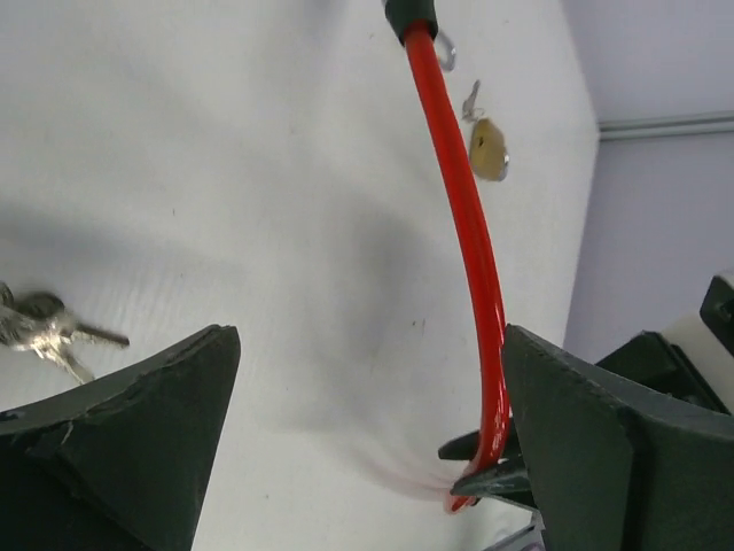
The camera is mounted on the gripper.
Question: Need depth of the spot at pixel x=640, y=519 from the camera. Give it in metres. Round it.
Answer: 0.07

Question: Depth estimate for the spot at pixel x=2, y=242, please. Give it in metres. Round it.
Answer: 0.15

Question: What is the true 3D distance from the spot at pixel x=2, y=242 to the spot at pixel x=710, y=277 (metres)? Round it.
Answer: 0.88

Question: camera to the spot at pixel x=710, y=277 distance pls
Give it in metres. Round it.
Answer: 0.72

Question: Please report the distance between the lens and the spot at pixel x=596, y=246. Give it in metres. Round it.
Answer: 0.83

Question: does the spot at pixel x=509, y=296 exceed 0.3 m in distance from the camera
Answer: Yes

